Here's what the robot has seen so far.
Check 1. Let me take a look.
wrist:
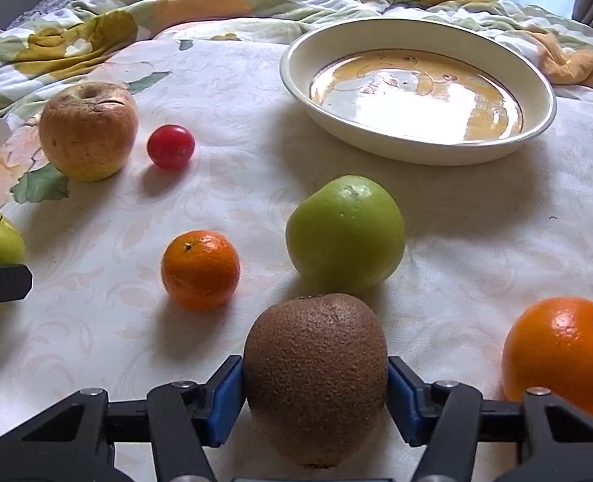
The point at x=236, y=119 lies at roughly 0.286 m from the camera.
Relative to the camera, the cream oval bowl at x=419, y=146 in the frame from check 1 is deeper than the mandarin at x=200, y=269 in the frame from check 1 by 0.035 m.
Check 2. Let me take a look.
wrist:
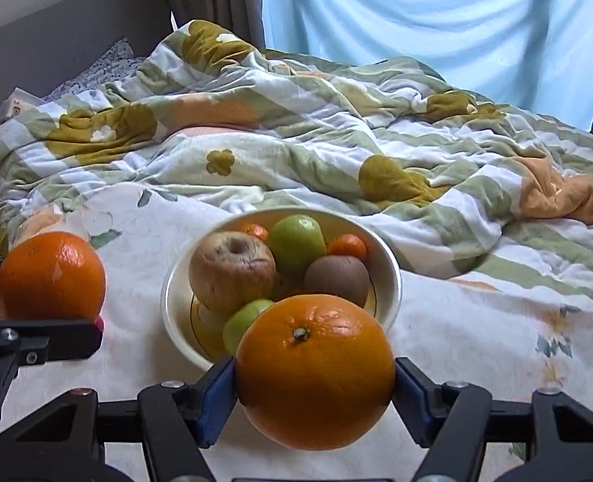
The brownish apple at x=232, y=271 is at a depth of 0.301 m.
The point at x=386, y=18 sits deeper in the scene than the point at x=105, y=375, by 1.017 m.
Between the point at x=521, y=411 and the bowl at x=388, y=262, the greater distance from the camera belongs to the bowl at x=388, y=262.
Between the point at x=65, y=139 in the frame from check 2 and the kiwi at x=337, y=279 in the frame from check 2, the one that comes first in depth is the kiwi at x=337, y=279 in the frame from check 2.
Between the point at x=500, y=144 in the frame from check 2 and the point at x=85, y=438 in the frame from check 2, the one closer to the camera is the point at x=85, y=438 in the frame from check 2.
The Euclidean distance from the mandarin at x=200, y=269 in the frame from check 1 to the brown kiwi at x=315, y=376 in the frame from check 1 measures 0.082 m.
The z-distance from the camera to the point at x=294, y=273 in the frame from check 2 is 0.350 m.
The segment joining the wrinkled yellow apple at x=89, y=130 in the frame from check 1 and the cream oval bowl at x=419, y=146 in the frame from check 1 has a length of 0.186 m.
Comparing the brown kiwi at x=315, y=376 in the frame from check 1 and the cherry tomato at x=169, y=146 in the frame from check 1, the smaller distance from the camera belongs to the brown kiwi.
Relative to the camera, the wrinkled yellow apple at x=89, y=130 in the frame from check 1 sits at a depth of 0.220 m.
